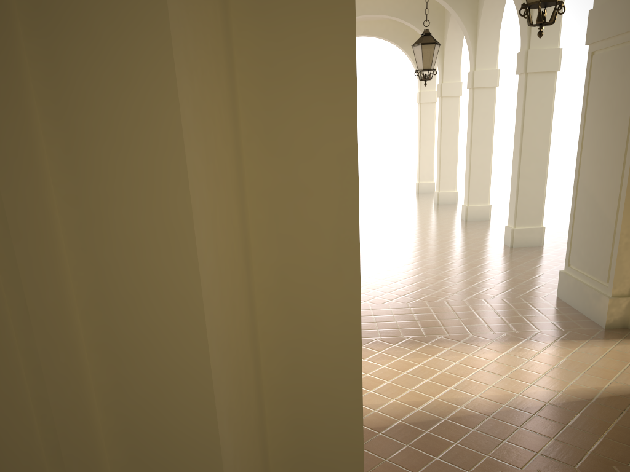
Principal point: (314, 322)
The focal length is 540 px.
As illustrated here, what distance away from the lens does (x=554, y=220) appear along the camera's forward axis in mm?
15088

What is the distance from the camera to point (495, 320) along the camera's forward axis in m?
7.61

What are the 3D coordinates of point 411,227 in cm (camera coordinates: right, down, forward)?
(270, -266, 1513)

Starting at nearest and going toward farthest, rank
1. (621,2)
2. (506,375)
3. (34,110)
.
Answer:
1. (34,110)
2. (506,375)
3. (621,2)

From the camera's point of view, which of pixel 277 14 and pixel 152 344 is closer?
pixel 152 344

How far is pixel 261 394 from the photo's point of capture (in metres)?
2.37

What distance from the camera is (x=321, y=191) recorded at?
2169 millimetres

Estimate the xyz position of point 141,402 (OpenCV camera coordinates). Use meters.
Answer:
(-0.44, 0.20, 1.37)

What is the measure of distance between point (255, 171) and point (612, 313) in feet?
21.1

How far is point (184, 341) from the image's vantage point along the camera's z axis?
1.31 metres

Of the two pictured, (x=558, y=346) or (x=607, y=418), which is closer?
(x=607, y=418)

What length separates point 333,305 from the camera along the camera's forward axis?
7.64ft

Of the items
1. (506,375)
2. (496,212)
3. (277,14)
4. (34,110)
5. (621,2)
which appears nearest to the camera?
(34,110)

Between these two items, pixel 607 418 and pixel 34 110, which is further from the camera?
pixel 607 418

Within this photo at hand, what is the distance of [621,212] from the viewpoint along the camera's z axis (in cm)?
670

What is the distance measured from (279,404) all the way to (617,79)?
6629 millimetres

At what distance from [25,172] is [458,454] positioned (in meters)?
4.15

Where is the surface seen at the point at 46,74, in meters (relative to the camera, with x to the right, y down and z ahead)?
(-0.56, -0.51, 1.12)

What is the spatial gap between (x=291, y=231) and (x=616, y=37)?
21.7 ft

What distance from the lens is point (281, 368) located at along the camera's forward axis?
243 centimetres

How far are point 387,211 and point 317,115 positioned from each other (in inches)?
657

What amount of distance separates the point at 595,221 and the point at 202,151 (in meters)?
7.32

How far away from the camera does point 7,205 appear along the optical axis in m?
1.01
